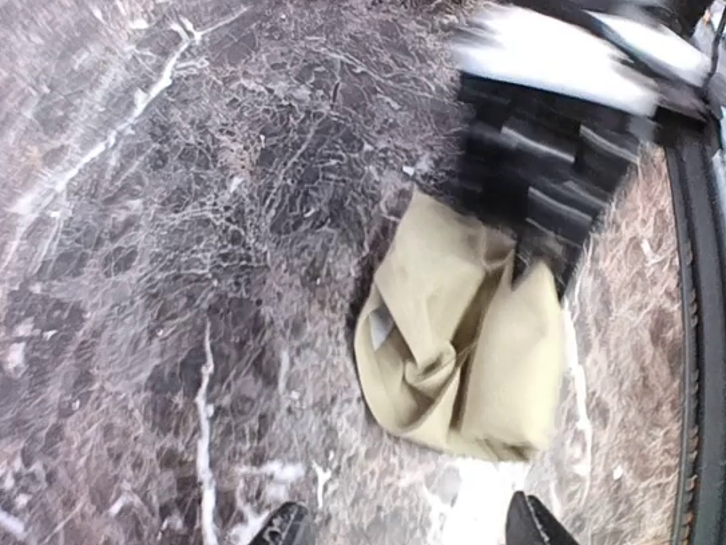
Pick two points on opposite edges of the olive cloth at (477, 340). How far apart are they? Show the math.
Real size ≈ 8.6 cm
Endpoints: (367, 298), (562, 373)
Apparent size = sqrt((562 - 367)^2 + (373 - 298)^2) = 209 px
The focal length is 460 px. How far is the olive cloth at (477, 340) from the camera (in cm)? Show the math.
Distance from the camera = focal length * real size / apparent size = 460 * 8.6 / 209 = 18.9 cm
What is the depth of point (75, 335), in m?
0.167
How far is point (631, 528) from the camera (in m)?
0.181
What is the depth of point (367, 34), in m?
0.271
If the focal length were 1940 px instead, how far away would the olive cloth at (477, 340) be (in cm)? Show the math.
Distance from the camera = focal length * real size / apparent size = 1940 * 8.6 / 209 = 79.8 cm
